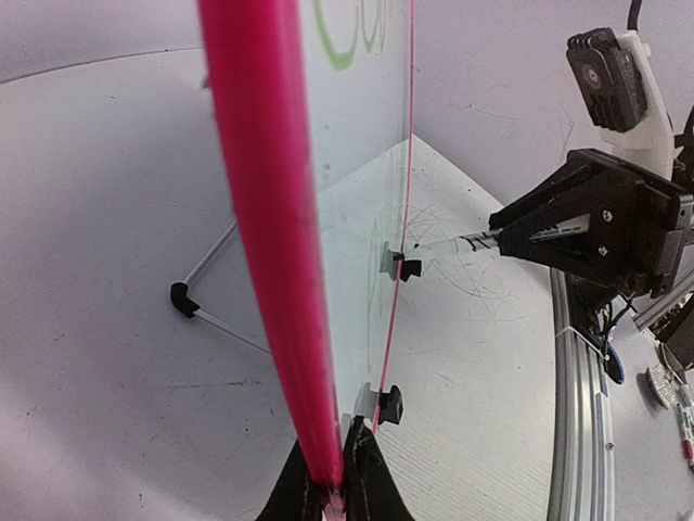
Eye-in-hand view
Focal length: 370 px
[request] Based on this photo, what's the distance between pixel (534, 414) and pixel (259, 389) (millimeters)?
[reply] roughly 281 mm
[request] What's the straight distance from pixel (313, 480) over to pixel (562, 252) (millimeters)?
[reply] roughly 186 mm
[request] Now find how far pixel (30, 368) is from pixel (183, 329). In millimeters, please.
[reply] roughly 102 mm
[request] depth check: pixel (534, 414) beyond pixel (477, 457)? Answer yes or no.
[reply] yes
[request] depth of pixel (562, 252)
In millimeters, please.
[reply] roughly 187 mm
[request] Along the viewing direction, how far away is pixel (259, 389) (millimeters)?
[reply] roughly 217 mm
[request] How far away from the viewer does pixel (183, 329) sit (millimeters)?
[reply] roughly 219 mm
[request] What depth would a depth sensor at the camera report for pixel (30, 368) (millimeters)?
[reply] roughly 149 mm
